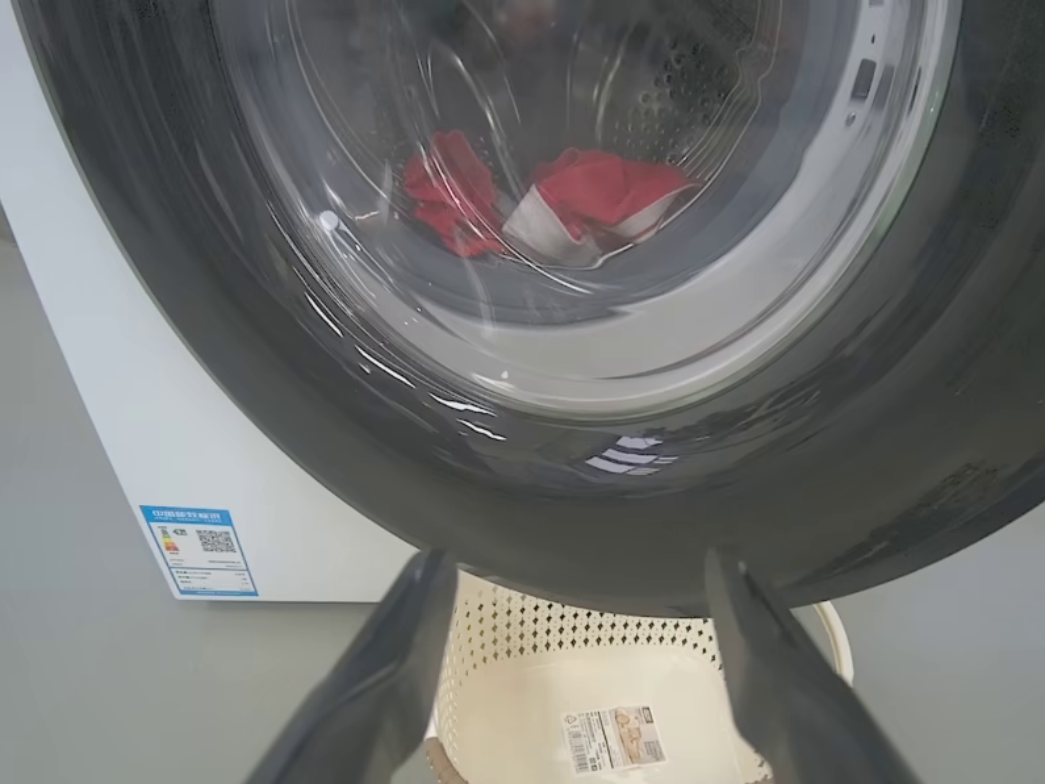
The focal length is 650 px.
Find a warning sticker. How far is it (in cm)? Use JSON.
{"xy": [611, 734], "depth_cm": 52.3}
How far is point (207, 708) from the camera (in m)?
0.513
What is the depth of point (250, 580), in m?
0.556
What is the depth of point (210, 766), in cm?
47.9
